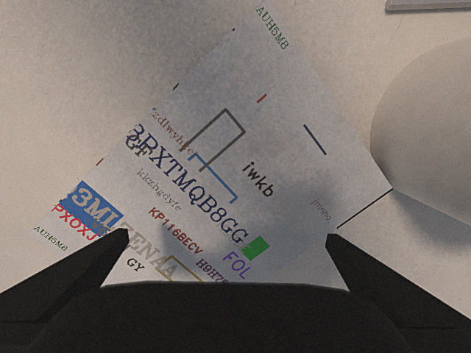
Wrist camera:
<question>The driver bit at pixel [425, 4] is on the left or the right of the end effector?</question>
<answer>right</answer>
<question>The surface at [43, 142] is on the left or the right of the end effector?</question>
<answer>left</answer>
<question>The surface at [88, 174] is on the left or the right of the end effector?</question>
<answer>left</answer>
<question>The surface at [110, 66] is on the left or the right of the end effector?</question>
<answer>left</answer>
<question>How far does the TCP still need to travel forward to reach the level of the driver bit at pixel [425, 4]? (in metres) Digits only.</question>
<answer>0.041</answer>
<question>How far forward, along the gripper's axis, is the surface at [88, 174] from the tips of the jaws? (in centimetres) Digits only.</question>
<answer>2.6</answer>
